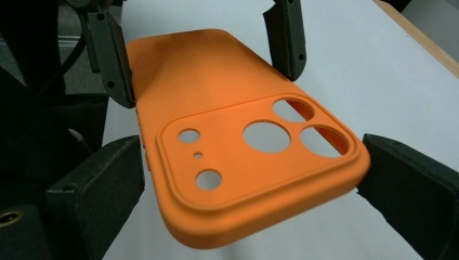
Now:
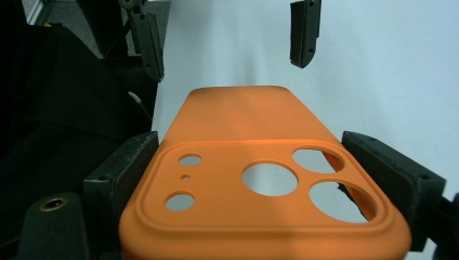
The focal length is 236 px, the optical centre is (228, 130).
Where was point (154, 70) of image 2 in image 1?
moved
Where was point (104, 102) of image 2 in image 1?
[35, 137]
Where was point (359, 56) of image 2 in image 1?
[312, 79]
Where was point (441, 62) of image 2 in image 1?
[376, 83]
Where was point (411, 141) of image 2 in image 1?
hidden
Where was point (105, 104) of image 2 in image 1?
[37, 140]
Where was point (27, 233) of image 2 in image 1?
on the gripper
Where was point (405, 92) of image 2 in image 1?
[357, 108]
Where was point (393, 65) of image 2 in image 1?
[341, 86]
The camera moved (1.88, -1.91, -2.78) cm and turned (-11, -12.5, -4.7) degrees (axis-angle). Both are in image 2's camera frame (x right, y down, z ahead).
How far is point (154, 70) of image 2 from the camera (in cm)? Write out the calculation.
Match in image 1: it moved, so can't triangulate
Depth ≈ 14.7 cm
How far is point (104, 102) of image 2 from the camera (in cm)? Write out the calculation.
Match in image 1: (35, 137)
Lens distortion: small
Corrected for the turn = (35, 137) rotated by (11, 12.5, 4.7) degrees = (108, 81)
Shift in y = 81 - 102 = -21 px
Pixels from centre = 81 - 130 = -49 px
Depth = (focal length * move down - pixels from centre * move ahead) / shift = (236 * (-1.91) - (-49) * (-2.78)) / (-21) = (-450.76 - 136.22) / (-21) = -586.98 / (-21) = 28.0 cm
